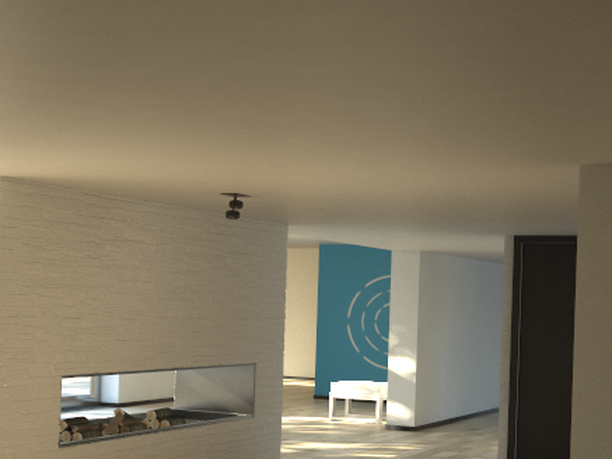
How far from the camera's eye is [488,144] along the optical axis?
4.78 meters

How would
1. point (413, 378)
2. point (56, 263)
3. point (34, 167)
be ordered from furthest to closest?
point (413, 378), point (56, 263), point (34, 167)

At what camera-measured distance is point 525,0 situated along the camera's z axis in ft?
8.43

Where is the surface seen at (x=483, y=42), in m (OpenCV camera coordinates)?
(0.41, -0.43, 2.97)

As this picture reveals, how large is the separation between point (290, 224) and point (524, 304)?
2.10 m

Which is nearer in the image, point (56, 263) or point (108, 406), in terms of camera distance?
point (56, 263)

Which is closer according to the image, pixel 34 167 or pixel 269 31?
pixel 269 31

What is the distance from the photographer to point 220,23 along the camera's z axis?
9.18 feet

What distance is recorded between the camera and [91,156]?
5410mm

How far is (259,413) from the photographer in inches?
368

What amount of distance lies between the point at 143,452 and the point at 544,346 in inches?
154

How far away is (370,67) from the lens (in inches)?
130

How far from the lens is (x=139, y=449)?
25.3 ft

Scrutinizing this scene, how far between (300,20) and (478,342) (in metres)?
13.3

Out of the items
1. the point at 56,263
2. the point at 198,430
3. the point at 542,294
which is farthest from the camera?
the point at 542,294

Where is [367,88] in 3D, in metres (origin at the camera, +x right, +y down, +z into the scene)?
(0.17, -0.40, 3.61)

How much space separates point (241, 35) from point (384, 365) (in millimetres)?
14554

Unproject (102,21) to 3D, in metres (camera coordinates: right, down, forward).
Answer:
(-0.46, -0.47, 2.80)

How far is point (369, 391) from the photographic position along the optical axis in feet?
46.6

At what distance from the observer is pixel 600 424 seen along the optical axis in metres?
5.24

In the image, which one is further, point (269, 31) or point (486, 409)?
point (486, 409)

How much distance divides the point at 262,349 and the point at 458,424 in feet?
18.7

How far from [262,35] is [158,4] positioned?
36 centimetres
